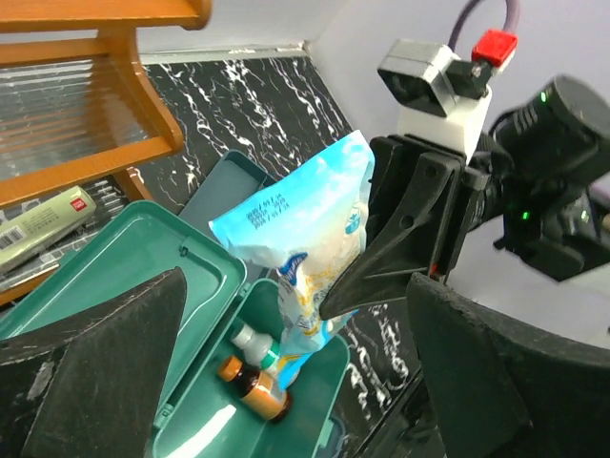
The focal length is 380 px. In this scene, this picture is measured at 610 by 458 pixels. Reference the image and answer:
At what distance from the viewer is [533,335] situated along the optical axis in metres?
0.083

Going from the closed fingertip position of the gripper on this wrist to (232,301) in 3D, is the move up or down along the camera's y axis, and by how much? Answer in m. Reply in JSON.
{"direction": "down", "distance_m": 0.056}

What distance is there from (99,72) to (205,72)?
32.9 centimetres

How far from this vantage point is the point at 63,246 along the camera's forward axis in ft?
1.412

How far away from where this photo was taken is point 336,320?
25.5 cm

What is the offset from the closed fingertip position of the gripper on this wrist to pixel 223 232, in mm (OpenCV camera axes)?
(-33, -19, 27)

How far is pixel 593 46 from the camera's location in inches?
24.05

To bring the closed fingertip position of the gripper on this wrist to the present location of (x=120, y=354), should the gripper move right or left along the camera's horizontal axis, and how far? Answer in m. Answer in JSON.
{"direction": "left", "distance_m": 0.044}

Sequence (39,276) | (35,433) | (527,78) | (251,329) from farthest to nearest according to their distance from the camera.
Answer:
1. (527,78)
2. (251,329)
3. (39,276)
4. (35,433)

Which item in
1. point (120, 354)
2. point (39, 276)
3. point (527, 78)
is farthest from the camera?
point (527, 78)

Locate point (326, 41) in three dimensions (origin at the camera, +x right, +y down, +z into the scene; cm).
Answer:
(7.0, -46.9, 91.7)

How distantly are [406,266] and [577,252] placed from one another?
0.492 ft

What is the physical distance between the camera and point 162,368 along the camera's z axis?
125 mm

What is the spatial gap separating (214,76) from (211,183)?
235mm

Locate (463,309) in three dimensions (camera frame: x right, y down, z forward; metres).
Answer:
(0.045, 0.021, 0.100)

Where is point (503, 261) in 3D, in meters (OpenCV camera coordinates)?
(0.454, 0.066, 0.820)

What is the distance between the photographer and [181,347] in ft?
1.201

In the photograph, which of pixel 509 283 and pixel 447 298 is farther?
pixel 509 283

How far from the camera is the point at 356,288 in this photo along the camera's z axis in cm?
24.1

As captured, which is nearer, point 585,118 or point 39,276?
point 585,118

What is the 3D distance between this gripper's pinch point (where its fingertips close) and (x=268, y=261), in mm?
34

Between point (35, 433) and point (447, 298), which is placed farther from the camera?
point (447, 298)

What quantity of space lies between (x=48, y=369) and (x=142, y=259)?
0.366 meters

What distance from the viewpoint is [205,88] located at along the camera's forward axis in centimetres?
66.8

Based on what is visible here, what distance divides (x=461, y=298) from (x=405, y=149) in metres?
0.158

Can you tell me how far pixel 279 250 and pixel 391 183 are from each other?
0.368ft

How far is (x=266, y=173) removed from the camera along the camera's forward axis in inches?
25.07
